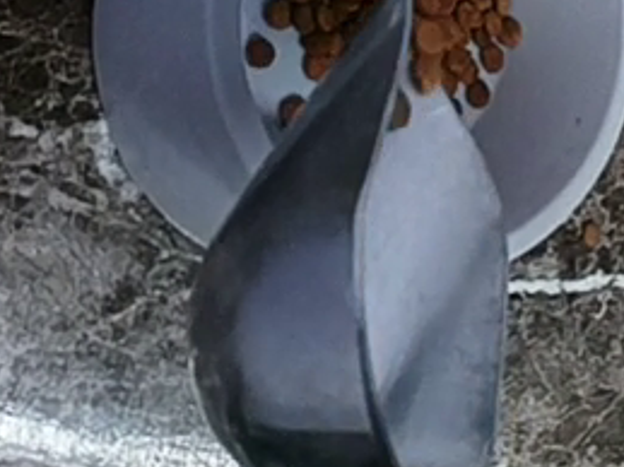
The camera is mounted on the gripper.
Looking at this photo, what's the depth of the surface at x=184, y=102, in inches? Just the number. 7.3
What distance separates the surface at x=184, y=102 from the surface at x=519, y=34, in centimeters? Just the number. 11.6
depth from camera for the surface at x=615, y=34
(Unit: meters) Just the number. 0.228
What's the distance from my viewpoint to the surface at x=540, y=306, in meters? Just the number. 0.301
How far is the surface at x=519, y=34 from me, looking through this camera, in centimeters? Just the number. 24.7
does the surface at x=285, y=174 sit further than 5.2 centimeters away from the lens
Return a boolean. True
